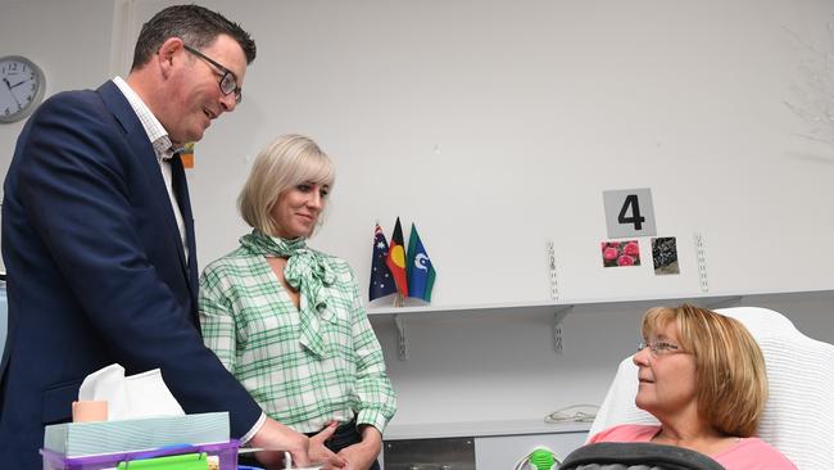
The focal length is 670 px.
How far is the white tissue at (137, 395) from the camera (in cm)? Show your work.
Edge pixels: (78, 399), (171, 392)
Real span ≈ 10.4 cm
Span in pixels = sqrt((171 - 78)^2 + (399 - 392)^2) = 93 px
Distance = focal length * real span / span in pixels = 670 * 10.4 / 93 = 74.9 cm
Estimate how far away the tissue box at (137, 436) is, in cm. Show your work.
Edge pixels: (43, 441), (230, 428)
Real span ≈ 18.9 cm
Span in pixels = sqrt((230 - 43)^2 + (441 - 428)^2) = 187 px
Distance = focal length * real span / span in pixels = 670 * 18.9 / 187 = 67.7 cm
